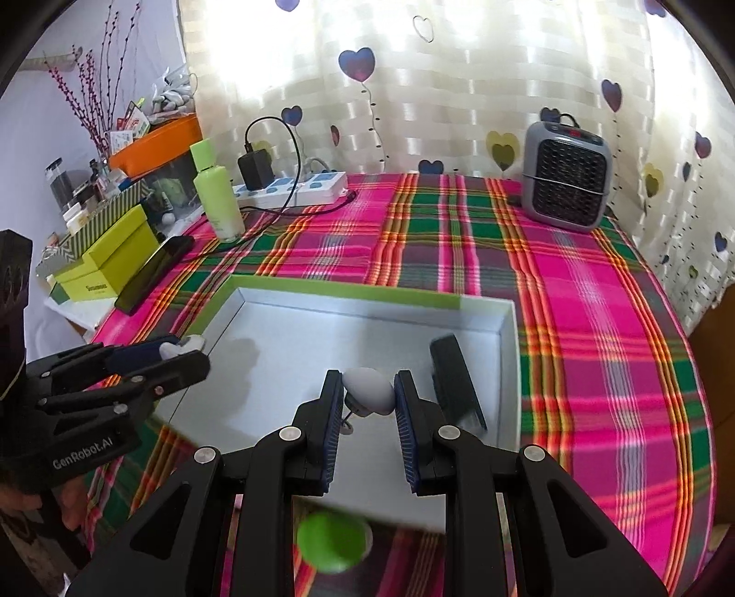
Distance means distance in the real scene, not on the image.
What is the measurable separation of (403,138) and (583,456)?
1.631ft

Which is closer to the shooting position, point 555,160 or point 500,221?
point 555,160

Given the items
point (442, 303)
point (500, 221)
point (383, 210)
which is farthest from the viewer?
point (383, 210)

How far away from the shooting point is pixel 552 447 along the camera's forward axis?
0.431 ft

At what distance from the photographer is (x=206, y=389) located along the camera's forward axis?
0.20 m

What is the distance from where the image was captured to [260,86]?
401 mm

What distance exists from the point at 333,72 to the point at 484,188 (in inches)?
12.68

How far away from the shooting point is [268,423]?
0.17 metres

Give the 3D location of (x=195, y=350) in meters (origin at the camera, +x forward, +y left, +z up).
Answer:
(0.139, 0.097, -0.024)

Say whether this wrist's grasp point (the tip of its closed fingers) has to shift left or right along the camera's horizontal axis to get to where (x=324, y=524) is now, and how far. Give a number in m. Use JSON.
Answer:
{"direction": "left", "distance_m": 0.021}

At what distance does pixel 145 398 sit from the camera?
97 millimetres

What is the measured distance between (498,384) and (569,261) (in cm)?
18.1

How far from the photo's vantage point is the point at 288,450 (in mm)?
71

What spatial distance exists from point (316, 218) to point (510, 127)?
36.2 centimetres

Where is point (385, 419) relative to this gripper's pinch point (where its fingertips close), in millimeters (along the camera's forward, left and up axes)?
(39, -11, -33)

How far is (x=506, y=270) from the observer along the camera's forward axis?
243 millimetres

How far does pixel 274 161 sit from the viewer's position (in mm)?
524

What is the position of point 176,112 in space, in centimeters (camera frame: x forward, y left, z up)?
(35.0, 36.1, 37.5)

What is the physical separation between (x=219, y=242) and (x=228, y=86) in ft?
1.21

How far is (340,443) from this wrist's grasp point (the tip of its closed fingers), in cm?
5.9

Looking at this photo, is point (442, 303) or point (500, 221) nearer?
point (442, 303)

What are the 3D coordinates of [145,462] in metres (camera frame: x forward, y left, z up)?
(0.152, 0.180, -0.127)

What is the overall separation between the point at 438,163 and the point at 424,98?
0.12 m

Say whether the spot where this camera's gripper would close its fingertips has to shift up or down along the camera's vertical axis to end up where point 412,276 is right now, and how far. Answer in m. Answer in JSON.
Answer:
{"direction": "up", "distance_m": 0.066}

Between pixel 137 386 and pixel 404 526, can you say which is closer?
pixel 137 386

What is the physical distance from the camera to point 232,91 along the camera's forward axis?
0.41 meters

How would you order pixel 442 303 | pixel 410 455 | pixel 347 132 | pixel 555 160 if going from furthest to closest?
pixel 347 132, pixel 555 160, pixel 442 303, pixel 410 455
